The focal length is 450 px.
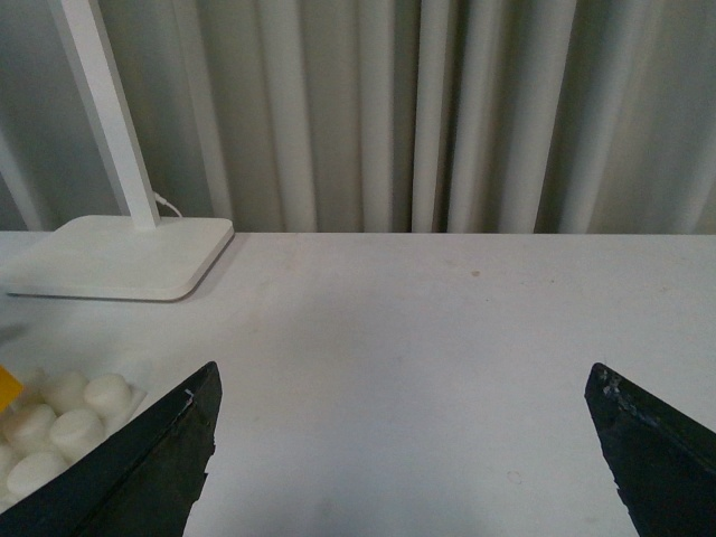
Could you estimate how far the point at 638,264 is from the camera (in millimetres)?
482

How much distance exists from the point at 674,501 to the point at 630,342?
34.5cm

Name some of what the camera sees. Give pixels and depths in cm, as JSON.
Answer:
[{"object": "upright post", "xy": [123, 256], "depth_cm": 48.6}]

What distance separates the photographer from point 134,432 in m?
0.075

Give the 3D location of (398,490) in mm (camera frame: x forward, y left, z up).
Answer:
(263, -24, -129)

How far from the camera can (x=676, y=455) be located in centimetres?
7.5

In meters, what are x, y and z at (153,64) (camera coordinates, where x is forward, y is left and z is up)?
(0.518, 0.240, 0.246)

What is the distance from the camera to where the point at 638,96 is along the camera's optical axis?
48.5 centimetres

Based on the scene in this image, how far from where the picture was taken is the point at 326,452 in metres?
0.287

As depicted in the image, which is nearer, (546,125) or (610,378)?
(610,378)

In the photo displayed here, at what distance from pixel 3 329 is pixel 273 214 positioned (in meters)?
0.322

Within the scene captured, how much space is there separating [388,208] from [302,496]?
0.382m

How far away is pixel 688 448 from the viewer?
0.072 meters

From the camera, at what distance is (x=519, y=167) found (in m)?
0.520

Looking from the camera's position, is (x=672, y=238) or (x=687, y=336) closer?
(x=687, y=336)

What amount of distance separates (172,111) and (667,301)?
0.585 meters

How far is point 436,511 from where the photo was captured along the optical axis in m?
0.251

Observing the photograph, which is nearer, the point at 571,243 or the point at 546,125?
the point at 546,125
